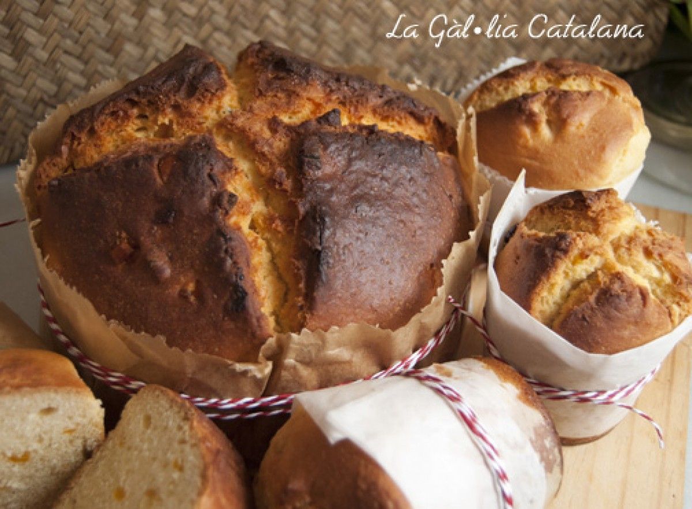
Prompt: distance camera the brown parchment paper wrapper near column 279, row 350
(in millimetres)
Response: I'd estimate 414mm.

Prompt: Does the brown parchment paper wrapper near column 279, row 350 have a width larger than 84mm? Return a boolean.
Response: True

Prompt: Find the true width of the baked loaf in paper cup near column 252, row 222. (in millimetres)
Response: Around 175mm, I'd say.

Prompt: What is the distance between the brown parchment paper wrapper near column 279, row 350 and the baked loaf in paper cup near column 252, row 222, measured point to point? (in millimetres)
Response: That's roughly 58mm.

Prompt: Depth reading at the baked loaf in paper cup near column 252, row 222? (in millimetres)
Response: Depth: 443mm.

